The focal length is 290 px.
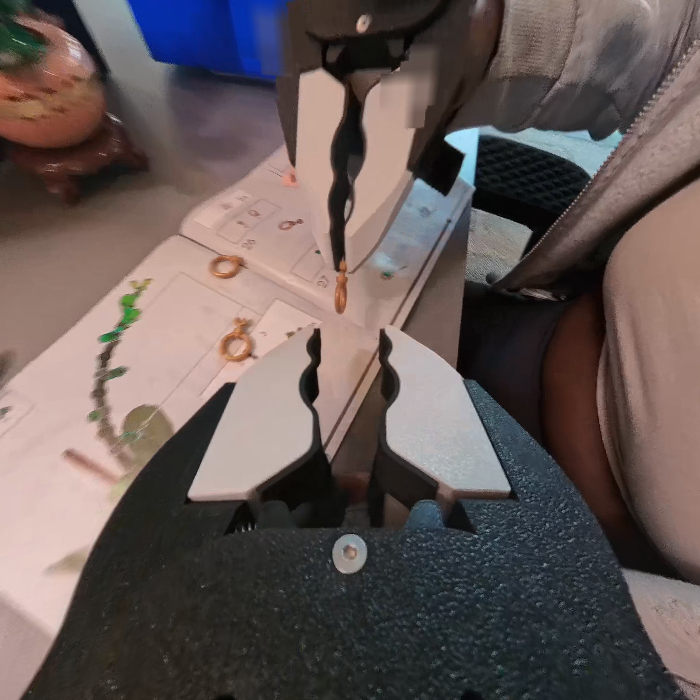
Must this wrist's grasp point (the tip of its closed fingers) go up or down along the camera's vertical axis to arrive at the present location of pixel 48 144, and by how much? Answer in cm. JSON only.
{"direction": "up", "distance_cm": 12.4}

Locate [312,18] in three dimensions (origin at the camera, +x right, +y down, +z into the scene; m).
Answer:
(-0.017, -0.151, 0.134)

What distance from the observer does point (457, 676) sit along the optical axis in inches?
1.49

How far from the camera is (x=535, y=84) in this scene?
0.198 meters

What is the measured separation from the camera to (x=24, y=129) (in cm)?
17.6

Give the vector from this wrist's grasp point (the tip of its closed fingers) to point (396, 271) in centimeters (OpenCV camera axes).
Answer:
(3.5, -5.1, 8.0)

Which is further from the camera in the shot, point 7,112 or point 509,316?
point 509,316

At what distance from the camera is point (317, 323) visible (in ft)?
0.647

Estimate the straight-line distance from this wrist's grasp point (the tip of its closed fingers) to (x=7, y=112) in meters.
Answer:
0.233

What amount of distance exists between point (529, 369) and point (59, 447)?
33.0cm

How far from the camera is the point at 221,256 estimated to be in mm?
209

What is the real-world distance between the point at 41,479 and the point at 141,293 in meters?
0.113

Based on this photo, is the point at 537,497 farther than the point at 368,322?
No

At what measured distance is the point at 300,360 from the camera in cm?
10.4

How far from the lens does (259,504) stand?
0.207ft

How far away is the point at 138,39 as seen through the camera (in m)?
0.322

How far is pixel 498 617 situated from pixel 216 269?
222mm

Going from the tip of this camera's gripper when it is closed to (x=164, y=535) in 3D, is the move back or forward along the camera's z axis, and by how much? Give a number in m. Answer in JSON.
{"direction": "back", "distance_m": 0.088}

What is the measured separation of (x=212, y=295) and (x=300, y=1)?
155 mm

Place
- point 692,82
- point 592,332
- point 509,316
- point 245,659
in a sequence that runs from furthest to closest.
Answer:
point 509,316 → point 592,332 → point 692,82 → point 245,659

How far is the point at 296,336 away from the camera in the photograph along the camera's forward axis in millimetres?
117

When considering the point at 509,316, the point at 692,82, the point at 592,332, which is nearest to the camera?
the point at 692,82

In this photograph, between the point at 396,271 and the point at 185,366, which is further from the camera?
the point at 396,271

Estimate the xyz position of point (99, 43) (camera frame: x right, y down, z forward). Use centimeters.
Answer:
(-26.5, -32.4, 31.0)

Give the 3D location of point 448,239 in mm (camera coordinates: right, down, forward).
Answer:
(82, -92, 244)

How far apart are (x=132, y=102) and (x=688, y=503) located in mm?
484

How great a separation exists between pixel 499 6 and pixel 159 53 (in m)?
0.304
